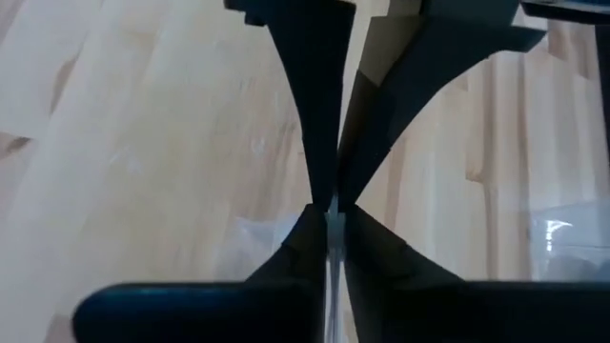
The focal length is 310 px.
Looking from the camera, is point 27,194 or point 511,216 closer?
point 27,194

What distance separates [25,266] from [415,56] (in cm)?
24.2

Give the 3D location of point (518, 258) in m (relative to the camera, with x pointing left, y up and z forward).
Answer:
(-0.220, -0.090, 0.312)

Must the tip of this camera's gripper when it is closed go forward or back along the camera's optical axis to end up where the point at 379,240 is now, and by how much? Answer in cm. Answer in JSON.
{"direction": "back", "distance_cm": 3.3}

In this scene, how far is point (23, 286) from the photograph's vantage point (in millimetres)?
185

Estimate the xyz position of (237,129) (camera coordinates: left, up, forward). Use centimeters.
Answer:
(5.2, 3.3, 24.9)

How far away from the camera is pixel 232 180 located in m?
0.238

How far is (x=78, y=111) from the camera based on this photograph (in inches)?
8.46

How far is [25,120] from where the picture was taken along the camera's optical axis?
0.204 m

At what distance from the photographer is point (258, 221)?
0.238m

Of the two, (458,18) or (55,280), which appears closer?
(458,18)

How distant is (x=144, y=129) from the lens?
22.6 centimetres

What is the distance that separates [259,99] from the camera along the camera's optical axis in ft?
0.854

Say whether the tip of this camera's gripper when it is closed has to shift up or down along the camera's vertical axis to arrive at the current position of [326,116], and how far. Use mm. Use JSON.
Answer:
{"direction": "up", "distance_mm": 34}

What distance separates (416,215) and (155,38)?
0.268 m

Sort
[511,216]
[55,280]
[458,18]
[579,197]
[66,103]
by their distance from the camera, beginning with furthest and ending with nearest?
[579,197]
[511,216]
[66,103]
[55,280]
[458,18]

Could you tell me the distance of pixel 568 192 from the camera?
1.166 feet

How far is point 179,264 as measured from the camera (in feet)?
0.702

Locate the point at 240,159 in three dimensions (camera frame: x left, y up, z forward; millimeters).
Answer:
(49, 9, 244)

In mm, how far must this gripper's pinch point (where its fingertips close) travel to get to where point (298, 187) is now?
146

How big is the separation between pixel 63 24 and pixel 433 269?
0.946 ft

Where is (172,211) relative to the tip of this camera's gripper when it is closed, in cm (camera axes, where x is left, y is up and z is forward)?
(10.4, -1.1, 11.1)

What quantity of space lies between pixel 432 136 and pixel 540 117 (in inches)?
6.70

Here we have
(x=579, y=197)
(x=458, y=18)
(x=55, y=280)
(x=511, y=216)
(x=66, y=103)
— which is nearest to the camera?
(x=458, y=18)

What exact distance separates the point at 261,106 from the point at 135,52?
0.103 metres

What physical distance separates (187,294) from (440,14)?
0.244 ft

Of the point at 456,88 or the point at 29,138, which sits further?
the point at 456,88
